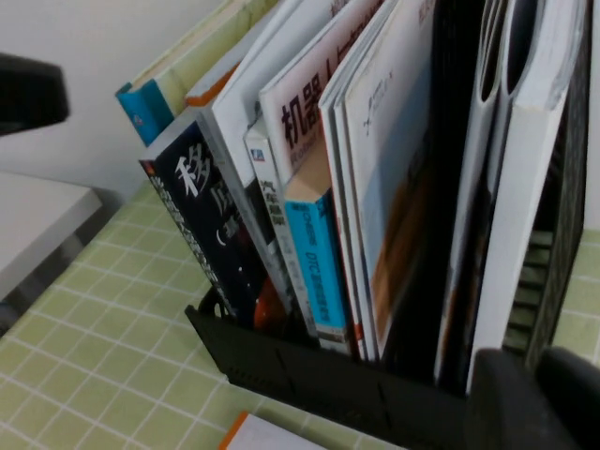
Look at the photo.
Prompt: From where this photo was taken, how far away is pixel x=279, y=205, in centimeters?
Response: 32.5 centimeters

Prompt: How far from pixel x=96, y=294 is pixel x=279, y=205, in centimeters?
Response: 45.3 centimeters

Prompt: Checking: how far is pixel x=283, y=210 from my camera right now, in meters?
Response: 0.326 meters

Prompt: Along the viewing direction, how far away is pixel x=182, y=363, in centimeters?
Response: 57.9 centimeters

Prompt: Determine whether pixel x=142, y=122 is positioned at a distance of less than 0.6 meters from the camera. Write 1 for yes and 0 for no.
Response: 1

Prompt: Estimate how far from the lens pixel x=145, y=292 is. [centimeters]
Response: 67.6 centimeters

